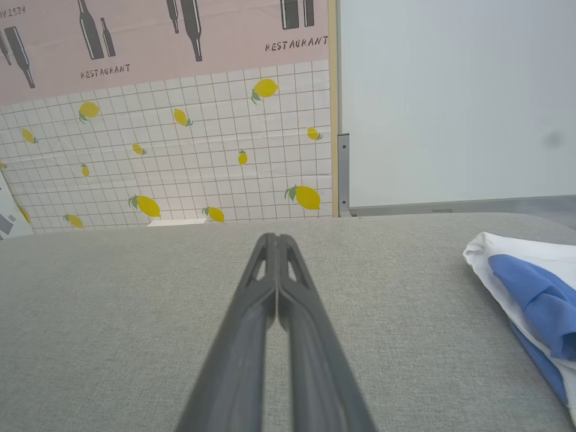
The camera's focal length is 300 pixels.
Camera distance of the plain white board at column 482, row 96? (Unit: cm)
99 centimeters, roughly.
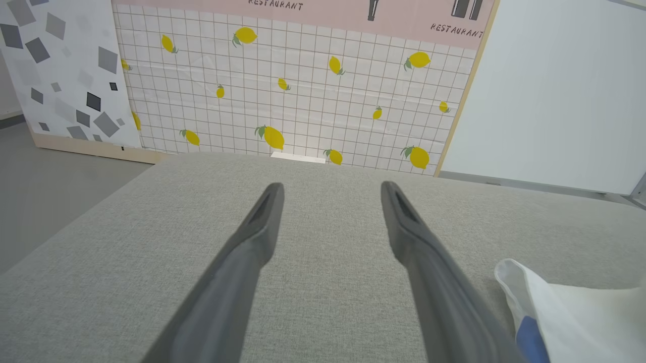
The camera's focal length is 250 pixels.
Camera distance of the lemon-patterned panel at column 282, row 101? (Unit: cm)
92 centimeters, roughly.
